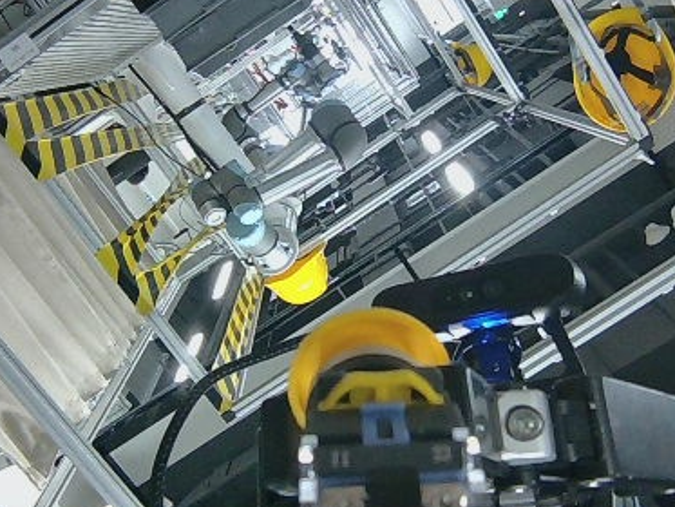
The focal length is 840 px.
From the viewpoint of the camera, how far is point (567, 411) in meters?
0.27

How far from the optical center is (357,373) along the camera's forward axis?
19.6 cm

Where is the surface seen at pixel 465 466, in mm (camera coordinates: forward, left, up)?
(185, -28, -47)

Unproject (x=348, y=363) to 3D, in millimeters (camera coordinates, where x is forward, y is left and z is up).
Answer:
(213, -3, -28)

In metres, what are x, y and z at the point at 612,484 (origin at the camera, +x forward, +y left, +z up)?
(0.264, -0.087, -0.073)

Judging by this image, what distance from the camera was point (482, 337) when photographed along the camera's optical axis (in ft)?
1.18

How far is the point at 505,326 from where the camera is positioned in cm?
35.9

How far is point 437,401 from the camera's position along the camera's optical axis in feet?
0.57

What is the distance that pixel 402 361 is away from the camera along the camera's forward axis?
0.658 feet

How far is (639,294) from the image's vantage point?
145.0 cm

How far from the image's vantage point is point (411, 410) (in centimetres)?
18.9

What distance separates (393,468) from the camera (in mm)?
185
